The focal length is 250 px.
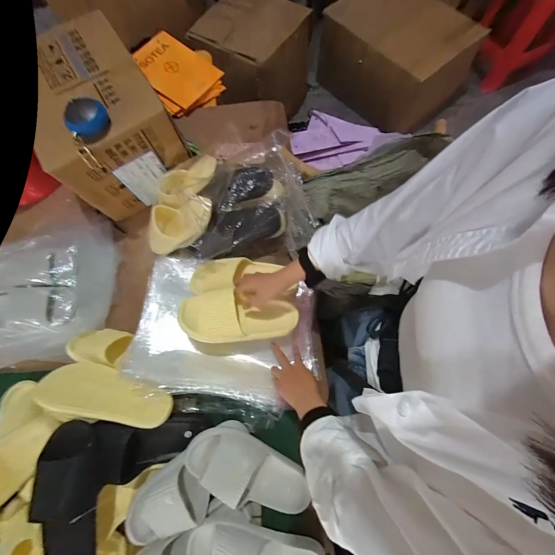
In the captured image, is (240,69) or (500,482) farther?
(240,69)

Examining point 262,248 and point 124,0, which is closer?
point 262,248

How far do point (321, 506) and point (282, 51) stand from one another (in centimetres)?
142.8

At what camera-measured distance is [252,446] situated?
504mm

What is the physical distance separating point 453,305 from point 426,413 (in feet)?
0.308

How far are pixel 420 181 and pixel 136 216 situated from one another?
71.5cm

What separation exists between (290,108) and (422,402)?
1.543m

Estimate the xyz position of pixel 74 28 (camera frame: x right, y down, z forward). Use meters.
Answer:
(-0.478, -0.585, 0.581)

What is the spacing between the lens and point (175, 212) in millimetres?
624

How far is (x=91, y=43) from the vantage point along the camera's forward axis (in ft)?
1.856

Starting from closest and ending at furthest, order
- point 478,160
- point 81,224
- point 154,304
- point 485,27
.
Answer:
1. point 478,160
2. point 154,304
3. point 81,224
4. point 485,27

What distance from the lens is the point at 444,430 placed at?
0.182 metres

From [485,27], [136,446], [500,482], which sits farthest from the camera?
[485,27]

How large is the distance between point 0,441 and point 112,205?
1.794ft

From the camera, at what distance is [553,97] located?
0.178 m

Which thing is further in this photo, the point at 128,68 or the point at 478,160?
the point at 128,68

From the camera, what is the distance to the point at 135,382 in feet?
1.700

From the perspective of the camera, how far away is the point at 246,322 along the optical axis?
54.7 centimetres

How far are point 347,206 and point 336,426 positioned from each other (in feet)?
1.755

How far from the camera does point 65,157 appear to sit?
50.1 centimetres

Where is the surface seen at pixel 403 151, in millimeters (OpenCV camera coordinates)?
(329, -328, 643)

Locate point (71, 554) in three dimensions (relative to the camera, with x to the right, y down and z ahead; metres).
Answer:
(-0.362, 0.487, 0.435)

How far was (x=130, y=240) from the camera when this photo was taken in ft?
2.294
